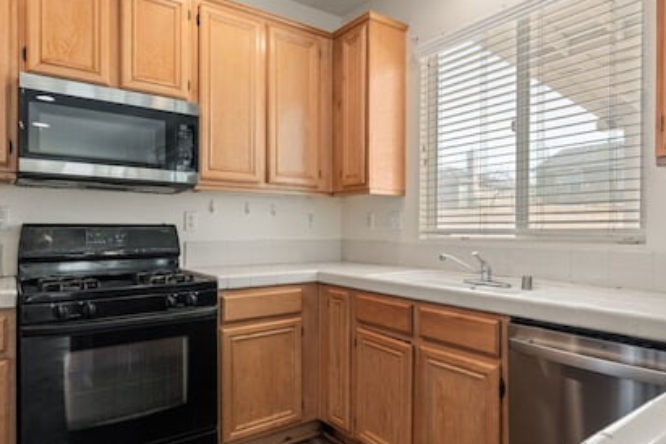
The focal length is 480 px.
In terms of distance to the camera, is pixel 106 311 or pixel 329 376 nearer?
pixel 106 311

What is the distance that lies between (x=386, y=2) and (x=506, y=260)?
1890 millimetres

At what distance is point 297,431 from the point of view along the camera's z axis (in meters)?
2.62

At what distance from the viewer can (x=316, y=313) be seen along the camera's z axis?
2.63m

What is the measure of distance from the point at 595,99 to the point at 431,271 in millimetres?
1175

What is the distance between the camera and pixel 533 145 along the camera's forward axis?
233cm

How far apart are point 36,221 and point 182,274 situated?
0.77 meters

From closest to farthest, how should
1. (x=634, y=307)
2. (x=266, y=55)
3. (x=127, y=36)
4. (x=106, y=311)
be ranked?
(x=634, y=307)
(x=106, y=311)
(x=127, y=36)
(x=266, y=55)

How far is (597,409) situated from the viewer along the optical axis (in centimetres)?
144

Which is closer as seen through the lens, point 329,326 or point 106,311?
point 106,311

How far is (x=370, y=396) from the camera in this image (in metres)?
2.32

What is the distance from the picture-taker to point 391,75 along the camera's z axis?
2.96 m

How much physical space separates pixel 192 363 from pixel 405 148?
1792mm

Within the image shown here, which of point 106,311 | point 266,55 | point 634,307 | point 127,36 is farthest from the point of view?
point 266,55

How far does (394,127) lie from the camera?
2.98 m

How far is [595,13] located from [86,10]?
7.57 feet

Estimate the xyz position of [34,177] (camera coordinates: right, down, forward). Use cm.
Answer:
(-131, -19, 207)

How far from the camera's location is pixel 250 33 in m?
2.79

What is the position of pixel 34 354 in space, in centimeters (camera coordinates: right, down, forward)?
(-113, 50, 178)

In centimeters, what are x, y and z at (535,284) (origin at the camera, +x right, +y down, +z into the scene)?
(91, 28, 214)

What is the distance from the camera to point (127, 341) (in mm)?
1982

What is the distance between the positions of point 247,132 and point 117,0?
35.5 inches
